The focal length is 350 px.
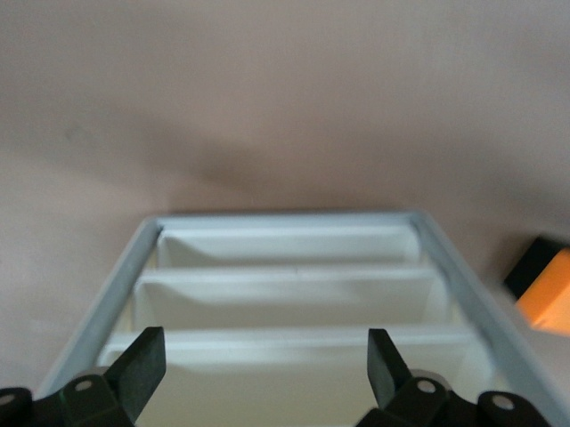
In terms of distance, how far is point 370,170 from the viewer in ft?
1.103

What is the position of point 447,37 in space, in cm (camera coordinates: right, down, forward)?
(12.9, -14.5, 27.6)

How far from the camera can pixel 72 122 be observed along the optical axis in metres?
0.314

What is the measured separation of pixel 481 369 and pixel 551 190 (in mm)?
223

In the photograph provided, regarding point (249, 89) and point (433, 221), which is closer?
point (249, 89)

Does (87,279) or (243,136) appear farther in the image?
(87,279)

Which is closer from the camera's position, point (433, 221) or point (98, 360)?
point (98, 360)

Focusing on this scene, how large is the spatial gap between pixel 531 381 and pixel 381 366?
0.443ft

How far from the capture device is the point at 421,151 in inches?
12.84

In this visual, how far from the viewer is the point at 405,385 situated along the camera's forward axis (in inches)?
4.23

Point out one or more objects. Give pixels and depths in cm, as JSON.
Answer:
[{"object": "drawer", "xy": [285, 294], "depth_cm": 29.6}]

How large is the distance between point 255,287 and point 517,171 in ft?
0.910

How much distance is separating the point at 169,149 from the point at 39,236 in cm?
19.2

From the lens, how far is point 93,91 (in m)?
0.299

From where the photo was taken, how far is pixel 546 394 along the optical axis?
18.8 cm

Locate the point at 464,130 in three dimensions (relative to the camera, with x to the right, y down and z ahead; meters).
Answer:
(0.162, -0.080, 0.315)

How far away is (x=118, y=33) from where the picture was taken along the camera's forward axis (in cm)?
27.6

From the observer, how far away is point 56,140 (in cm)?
32.3
